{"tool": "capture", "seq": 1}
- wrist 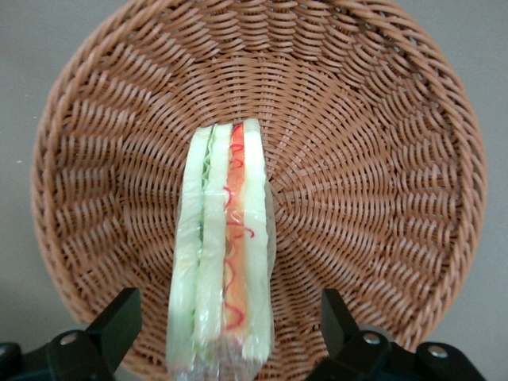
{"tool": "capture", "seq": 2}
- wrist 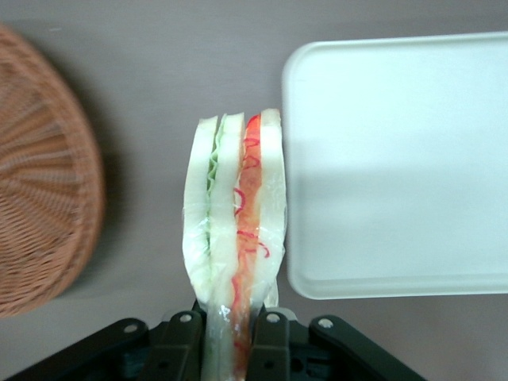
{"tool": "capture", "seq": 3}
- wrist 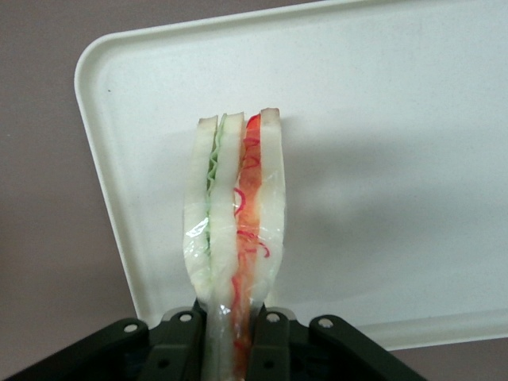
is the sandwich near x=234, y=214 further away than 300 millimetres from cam No
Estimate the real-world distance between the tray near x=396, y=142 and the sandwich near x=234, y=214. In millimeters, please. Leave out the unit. 153
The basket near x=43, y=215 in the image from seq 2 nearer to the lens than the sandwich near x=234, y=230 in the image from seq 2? No
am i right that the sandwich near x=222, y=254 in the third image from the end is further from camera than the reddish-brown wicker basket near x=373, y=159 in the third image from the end No
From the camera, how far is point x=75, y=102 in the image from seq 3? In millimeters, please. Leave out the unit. 217
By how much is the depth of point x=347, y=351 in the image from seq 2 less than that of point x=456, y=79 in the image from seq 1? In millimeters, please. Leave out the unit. 87
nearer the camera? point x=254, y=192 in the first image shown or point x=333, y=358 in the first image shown point x=333, y=358 in the first image shown
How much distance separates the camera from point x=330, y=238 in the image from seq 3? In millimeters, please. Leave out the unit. 242
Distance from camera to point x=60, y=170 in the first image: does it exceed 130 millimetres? Yes
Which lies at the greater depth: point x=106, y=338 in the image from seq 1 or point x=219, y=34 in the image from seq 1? point x=219, y=34 in the image from seq 1
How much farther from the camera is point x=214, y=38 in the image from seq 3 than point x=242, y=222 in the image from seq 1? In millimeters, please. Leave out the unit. 39
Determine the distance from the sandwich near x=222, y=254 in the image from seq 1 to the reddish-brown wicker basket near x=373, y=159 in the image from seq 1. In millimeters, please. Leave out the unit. 142
